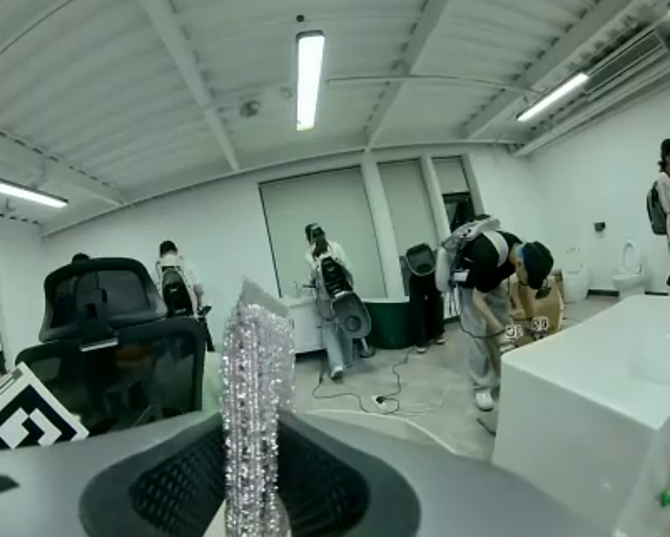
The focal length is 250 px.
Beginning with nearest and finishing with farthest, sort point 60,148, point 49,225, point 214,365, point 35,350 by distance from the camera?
point 35,350
point 214,365
point 60,148
point 49,225

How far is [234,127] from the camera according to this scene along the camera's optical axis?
2544 millimetres

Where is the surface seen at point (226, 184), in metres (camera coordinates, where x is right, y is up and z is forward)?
(-1.497, 1.236, 3.303)

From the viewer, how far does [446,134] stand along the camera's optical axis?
12.338 ft

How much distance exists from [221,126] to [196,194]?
139.0 centimetres

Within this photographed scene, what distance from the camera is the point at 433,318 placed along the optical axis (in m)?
2.94

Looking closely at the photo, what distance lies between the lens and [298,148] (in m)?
3.32

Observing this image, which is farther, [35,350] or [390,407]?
[390,407]

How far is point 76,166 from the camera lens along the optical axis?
182.3 cm

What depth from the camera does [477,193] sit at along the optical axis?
4025 millimetres

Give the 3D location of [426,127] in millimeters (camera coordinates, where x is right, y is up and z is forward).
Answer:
(1453, 2077, 3655)

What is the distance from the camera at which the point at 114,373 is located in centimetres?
43.2

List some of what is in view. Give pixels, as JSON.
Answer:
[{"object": "scrubber", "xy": [258, 404]}]

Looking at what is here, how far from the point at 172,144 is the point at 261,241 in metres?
1.69

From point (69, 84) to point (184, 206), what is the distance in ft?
7.41

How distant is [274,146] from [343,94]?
118.0 centimetres

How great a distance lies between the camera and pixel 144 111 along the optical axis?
1694 millimetres

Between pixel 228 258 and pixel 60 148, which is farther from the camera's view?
pixel 228 258
